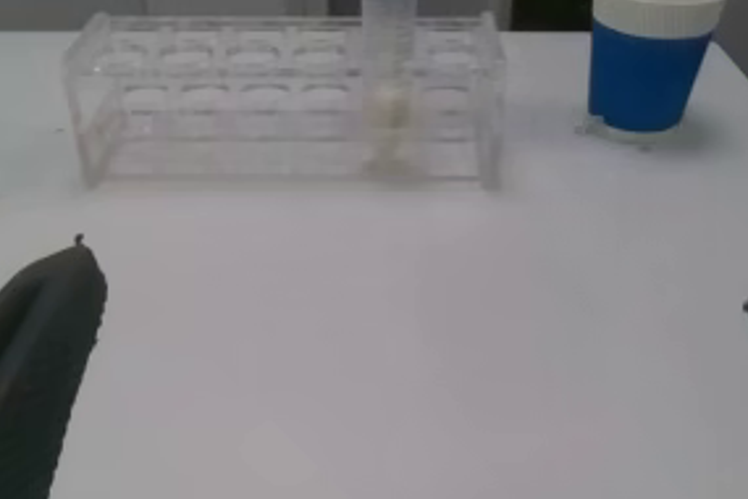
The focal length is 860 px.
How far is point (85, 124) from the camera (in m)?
0.474
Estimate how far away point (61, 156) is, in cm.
51.7
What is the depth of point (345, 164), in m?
0.490
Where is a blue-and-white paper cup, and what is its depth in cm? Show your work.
Location: (657, 22)
Edge pixels: (590, 49), (703, 54)
Size in the image = √((703 - 590)² + (54 - 49)²) = 113 px
Actual size ≈ 6.4 cm
Depth = focal length × actual size / size in the image = 860 × 6.4 / 113 = 48.7 cm
